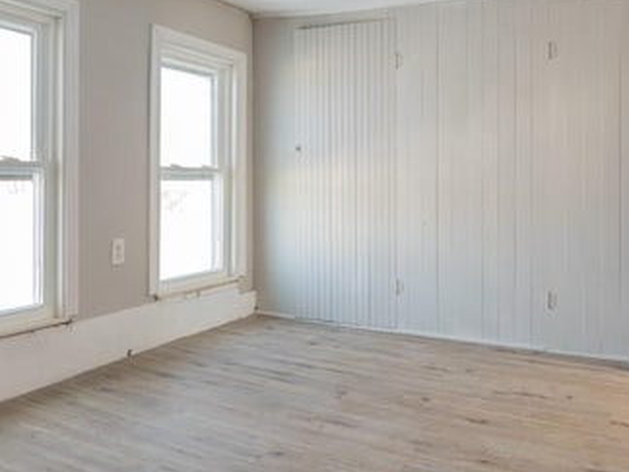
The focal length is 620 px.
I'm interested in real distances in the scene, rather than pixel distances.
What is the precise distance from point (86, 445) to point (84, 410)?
1.28 feet

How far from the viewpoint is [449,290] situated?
14.2ft

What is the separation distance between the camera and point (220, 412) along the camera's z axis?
9.46ft

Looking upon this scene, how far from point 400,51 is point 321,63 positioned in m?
0.61

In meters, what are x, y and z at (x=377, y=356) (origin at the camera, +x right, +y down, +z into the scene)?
(0.38, 0.72, 3.86)

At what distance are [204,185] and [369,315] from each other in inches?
60.3

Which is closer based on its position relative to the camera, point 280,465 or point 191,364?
point 280,465

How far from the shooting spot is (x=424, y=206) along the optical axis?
4352mm

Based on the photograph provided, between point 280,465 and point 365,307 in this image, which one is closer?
point 280,465

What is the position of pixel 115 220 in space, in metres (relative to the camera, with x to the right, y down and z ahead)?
(-1.16, -0.09, 3.55)

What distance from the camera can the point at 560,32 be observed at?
388 cm

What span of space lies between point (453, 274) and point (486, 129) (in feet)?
3.29

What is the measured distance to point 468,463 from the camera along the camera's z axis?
7.98 feet

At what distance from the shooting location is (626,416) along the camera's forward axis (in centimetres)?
296

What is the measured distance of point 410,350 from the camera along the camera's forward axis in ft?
13.2

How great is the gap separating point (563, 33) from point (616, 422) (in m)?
2.32

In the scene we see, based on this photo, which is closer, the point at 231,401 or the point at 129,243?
the point at 231,401

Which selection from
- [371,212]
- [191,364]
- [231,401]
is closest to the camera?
[231,401]

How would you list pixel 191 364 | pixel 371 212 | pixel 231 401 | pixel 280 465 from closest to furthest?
pixel 280 465, pixel 231 401, pixel 191 364, pixel 371 212

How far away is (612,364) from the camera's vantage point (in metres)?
3.80

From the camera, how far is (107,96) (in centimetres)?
343

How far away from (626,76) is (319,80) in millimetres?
2021

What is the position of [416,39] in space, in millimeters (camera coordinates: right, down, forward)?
(705, -1372, 4271)
